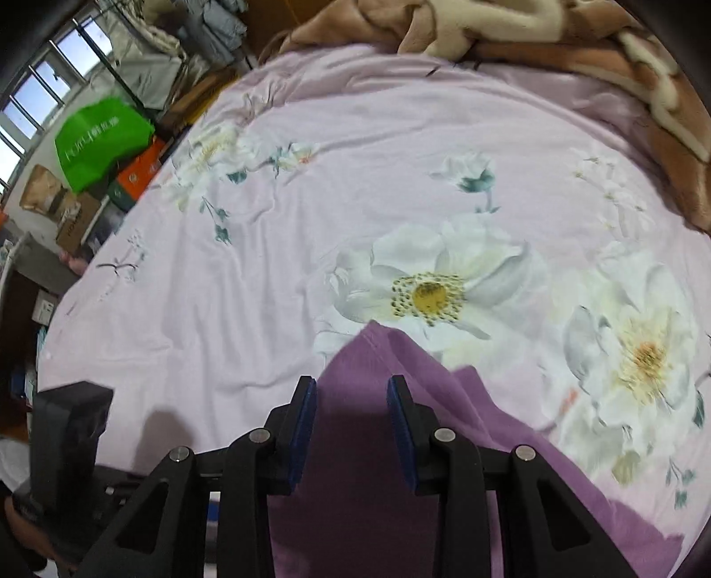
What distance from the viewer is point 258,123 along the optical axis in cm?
36.7

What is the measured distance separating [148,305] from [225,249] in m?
0.132

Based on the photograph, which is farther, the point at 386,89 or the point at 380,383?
the point at 386,89

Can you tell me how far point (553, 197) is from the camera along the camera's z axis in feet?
0.607

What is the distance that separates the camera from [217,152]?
1.053 ft

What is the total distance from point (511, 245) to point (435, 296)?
0.076 metres

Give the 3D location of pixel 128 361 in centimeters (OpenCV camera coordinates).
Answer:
(-27.2, 6.0, 24.3)

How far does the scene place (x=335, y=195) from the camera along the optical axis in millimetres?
253

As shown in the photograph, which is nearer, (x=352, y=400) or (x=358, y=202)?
(x=352, y=400)

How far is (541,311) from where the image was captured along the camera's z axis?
16.5 centimetres

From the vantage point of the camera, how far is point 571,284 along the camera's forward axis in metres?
0.161

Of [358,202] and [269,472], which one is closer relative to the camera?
[269,472]

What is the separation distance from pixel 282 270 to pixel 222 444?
16.0 centimetres

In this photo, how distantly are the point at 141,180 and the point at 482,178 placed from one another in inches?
45.10

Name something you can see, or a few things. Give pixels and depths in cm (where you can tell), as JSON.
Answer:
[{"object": "garment", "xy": [378, 466]}, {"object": "green bag", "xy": [102, 138]}, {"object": "printed white flower", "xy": [436, 289], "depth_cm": 19.2}]

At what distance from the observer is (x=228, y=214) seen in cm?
28.5

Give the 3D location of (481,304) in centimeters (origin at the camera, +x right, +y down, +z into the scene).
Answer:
(9.2, -0.5, 18.0)

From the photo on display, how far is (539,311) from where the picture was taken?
166 millimetres
